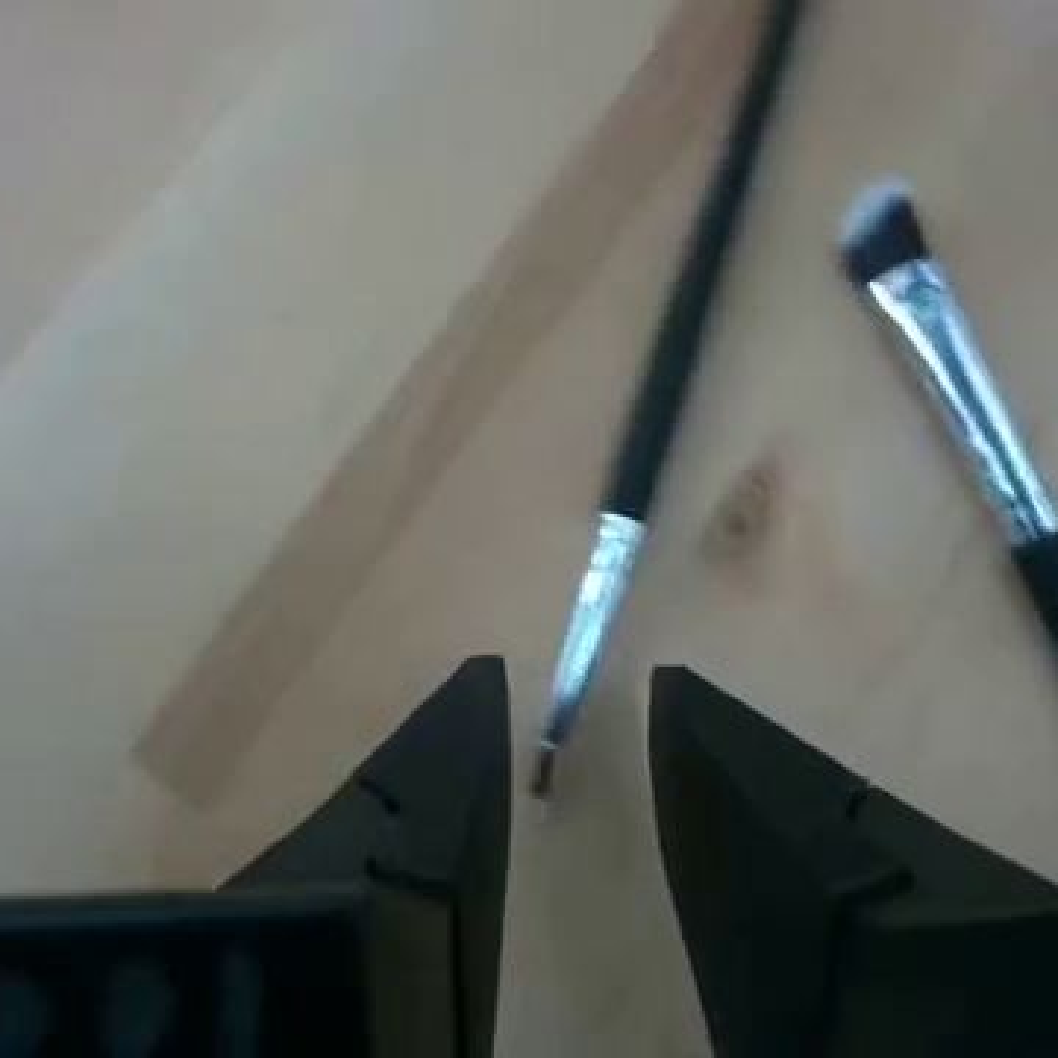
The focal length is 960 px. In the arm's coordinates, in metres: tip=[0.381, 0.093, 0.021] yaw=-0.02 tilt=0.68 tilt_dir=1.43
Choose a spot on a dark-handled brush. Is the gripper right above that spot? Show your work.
Dark-handled brush: at (665, 354)
Going straight down, the gripper lands at: (578, 713)
Error right in the image: about 0.012 m
Error up in the image: about 0.047 m
Image right, in the arm's axes = (cos(yaw), sin(yaw)) = (cos(-0.02), sin(-0.02)) = (1.000, -0.020)
Image up, in the arm's axes = (-sin(yaw), cos(yaw)) = (0.020, 1.000)
Move = error right * image right + error up * image up = 0.012 * (1.000, -0.020) + 0.047 * (0.020, 1.000) = (0.013, 0.047) m
Target = tip + move = (0.381, 0.093) + (0.013, 0.047) = (0.394, 0.140) m
Length of the move = sqrt(0.013^2 + 0.047^2) = 0.049 m
Lined up (within 0.02 m)? 0.049 >= 0.02, so no
